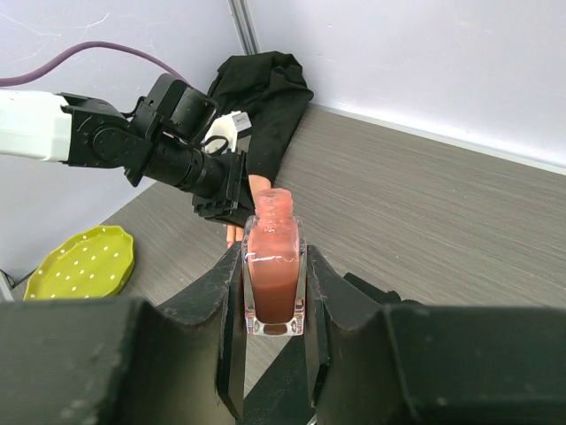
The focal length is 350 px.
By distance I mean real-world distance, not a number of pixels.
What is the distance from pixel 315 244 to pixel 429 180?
0.224 meters

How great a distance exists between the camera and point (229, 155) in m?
0.472

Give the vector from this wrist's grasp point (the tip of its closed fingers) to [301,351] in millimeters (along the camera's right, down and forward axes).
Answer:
(23, 152, 271)

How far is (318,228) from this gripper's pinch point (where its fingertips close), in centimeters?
41.3

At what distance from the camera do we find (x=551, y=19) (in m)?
0.449

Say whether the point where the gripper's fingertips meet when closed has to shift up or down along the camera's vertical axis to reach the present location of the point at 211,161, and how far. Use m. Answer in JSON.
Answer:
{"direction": "up", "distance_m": 0.084}

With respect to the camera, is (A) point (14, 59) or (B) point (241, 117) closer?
(B) point (241, 117)

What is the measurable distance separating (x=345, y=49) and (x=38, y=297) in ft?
2.392

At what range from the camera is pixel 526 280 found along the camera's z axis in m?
0.425

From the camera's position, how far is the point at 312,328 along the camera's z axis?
98mm

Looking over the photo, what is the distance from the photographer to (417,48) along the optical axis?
0.594m

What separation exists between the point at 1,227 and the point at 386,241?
2.278ft

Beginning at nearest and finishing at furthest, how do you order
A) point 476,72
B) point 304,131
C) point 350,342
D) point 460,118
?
1. point 350,342
2. point 476,72
3. point 460,118
4. point 304,131

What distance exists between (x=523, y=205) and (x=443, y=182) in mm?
117

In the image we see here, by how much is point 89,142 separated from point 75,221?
48.7cm

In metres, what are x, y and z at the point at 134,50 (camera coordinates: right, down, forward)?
(-0.291, -0.313, 0.668)

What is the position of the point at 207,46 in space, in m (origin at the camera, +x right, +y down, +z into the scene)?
(-0.178, -0.383, 0.798)

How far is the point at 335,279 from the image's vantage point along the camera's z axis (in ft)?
0.334

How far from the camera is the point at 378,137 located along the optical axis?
2.247ft

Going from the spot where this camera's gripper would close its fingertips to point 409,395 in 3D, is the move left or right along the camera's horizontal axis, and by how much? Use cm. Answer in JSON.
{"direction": "right", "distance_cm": 1.6}

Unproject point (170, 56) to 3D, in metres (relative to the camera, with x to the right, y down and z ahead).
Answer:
(-0.247, -0.337, 0.745)

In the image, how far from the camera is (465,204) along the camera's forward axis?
52.5 centimetres

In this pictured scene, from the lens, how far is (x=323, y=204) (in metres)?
0.593

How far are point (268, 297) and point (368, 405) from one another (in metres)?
0.060

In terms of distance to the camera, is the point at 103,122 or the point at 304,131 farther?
the point at 304,131

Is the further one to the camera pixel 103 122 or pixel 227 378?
pixel 103 122

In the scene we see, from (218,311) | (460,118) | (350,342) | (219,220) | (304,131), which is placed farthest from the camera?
(304,131)
